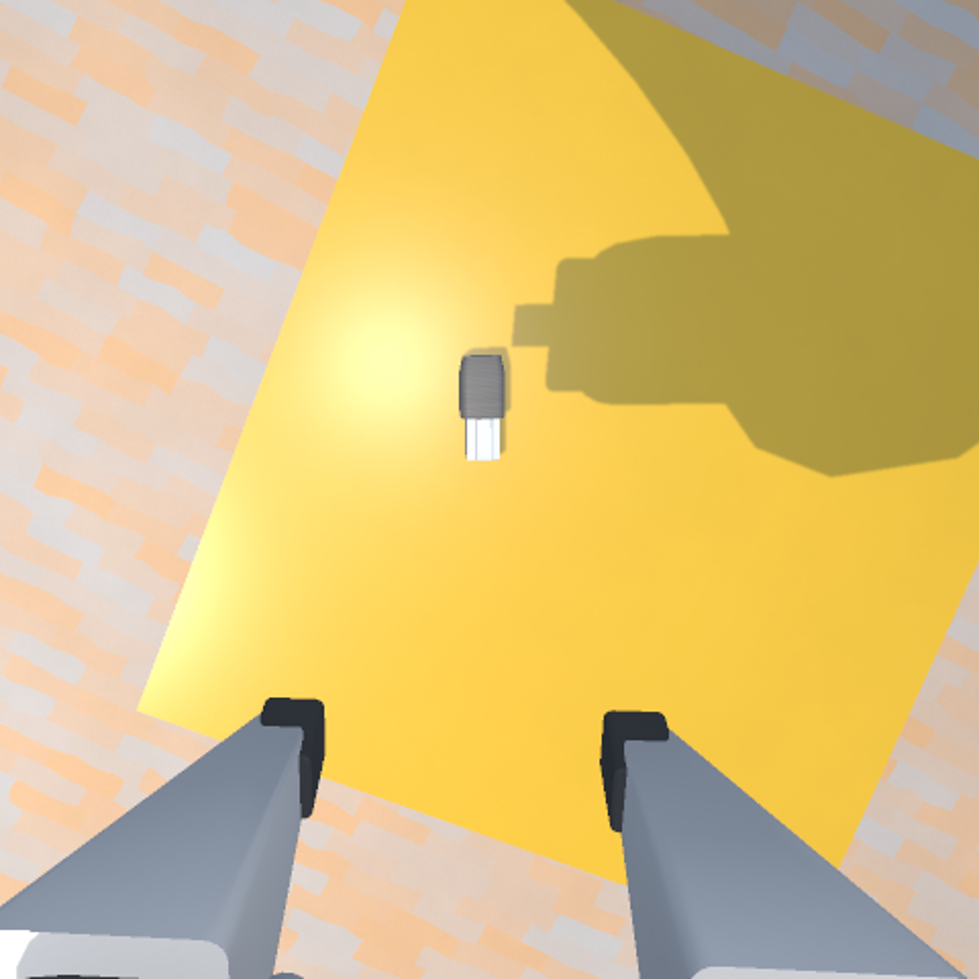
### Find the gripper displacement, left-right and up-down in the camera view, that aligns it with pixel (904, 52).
151 mm right, 100 mm up

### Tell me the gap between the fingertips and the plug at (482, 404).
233 mm

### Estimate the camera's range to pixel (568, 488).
426 mm

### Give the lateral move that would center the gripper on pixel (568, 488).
36 mm right

